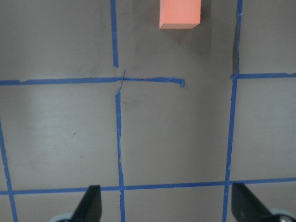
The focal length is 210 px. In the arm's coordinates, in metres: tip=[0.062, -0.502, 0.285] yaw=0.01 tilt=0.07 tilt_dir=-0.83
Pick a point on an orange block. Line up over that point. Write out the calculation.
Orange block: at (180, 12)
Where the gripper would land: (149, 117)
Error right in the picture ≈ 0.053 m
Error up in the picture ≈ 0.187 m
Picture right, in the arm's axes = (cos(yaw), sin(yaw)) = (cos(0.01), sin(0.01)) = (1.000, 0.010)
Picture up, in the arm's axes = (-sin(yaw), cos(yaw)) = (-0.010, 1.000)
Move = error right · picture right + error up · picture up = 0.053 · (1.000, 0.010) + 0.187 · (-0.010, 1.000) = (0.051, 0.188) m
Goal = tip + move = (0.062, -0.502) + (0.051, 0.188) = (0.113, -0.314) m
Length of the move = √(0.051² + 0.188²) = 0.195 m
Already lined up (within 0.02 m)? 0.195 ≥ 0.02, so no
